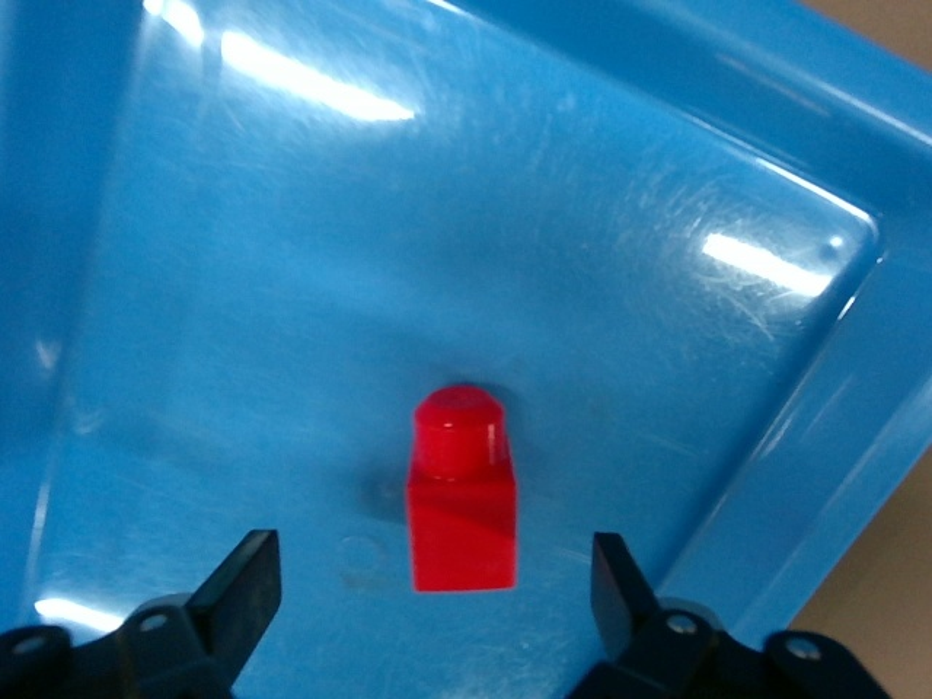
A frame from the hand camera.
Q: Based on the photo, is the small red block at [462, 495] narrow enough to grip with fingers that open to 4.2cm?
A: yep
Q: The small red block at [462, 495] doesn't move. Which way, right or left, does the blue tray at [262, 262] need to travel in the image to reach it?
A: right
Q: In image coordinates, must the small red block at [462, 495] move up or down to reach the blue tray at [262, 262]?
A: up
